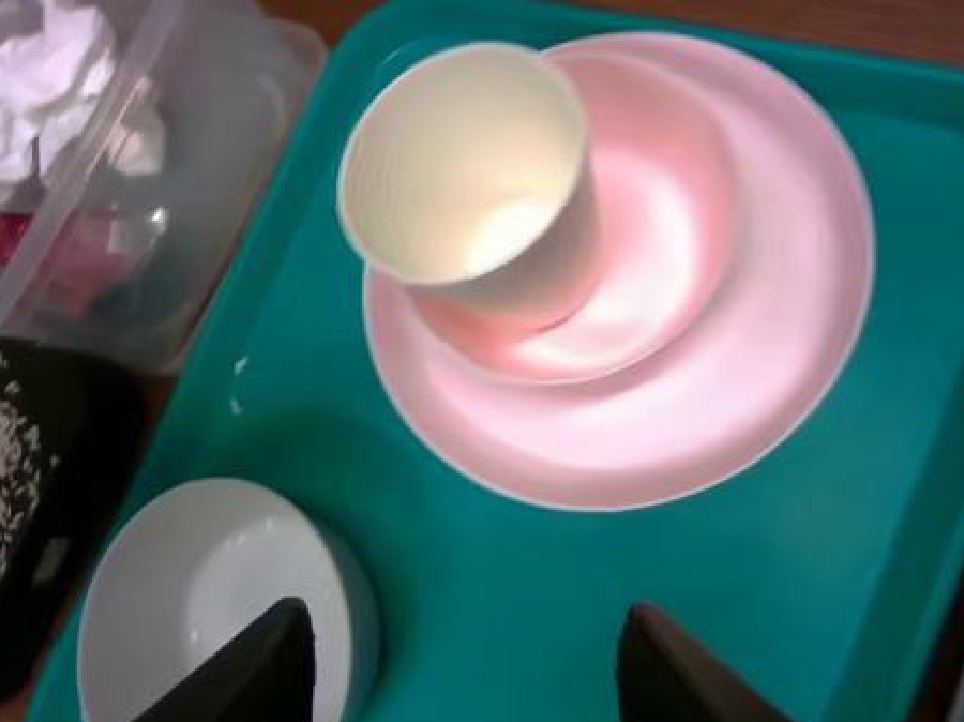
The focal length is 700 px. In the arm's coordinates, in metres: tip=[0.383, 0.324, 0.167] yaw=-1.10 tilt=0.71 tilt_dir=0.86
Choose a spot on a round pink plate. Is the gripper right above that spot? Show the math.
Round pink plate: at (613, 442)
Going straight down, the gripper lands at: (611, 575)
Offset right in the image ≈ 0.004 m
Offset up in the image ≈ 0.047 m
Image right, in the arm's axes = (cos(yaw), sin(yaw)) = (cos(-1.10), sin(-1.10)) = (0.454, -0.891)
Image up, in the arm's axes = (-sin(yaw), cos(yaw)) = (0.891, 0.454)
Move = offset right × image right + offset up × image up = 0.004 × (0.454, -0.891) + 0.047 × (0.891, 0.454) = (0.044, 0.018) m
New position = tip + move = (0.383, 0.324) + (0.044, 0.018) = (0.427, 0.342) m
Length of the move = √(0.044² + 0.018²) = 0.048 m
Lined up (within 0.02 m)? 0.048 ≥ 0.02, so no
